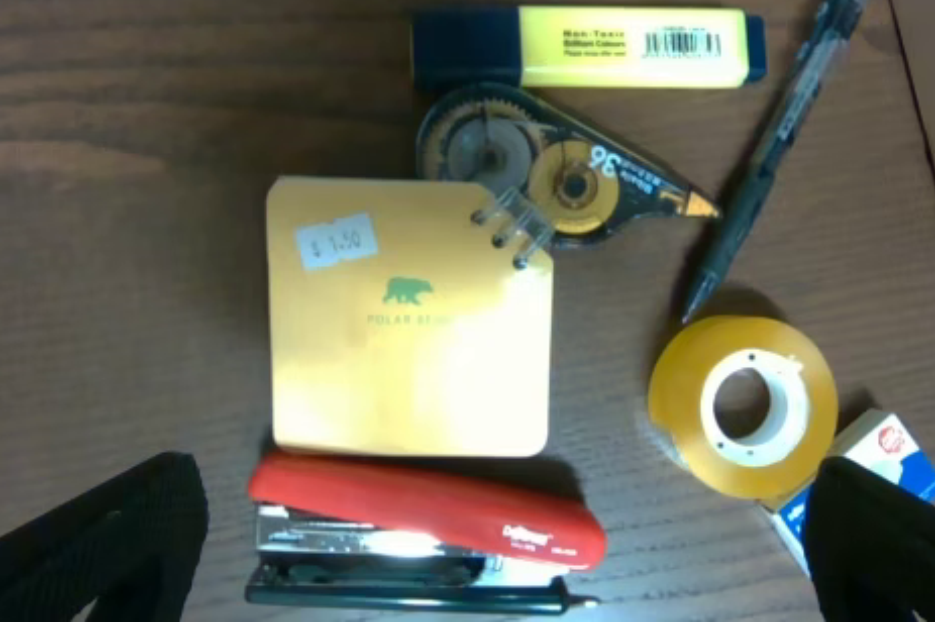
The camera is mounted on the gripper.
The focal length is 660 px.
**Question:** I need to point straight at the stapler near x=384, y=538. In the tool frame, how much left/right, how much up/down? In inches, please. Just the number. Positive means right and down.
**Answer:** [-1.3, 3.1]

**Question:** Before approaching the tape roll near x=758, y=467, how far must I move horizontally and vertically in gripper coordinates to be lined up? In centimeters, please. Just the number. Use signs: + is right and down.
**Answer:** [7.9, 7.3]

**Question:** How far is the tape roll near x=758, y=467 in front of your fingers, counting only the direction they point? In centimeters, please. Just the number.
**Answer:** 8.1

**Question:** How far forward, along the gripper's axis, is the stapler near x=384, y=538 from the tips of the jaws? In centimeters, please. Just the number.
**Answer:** 6.0

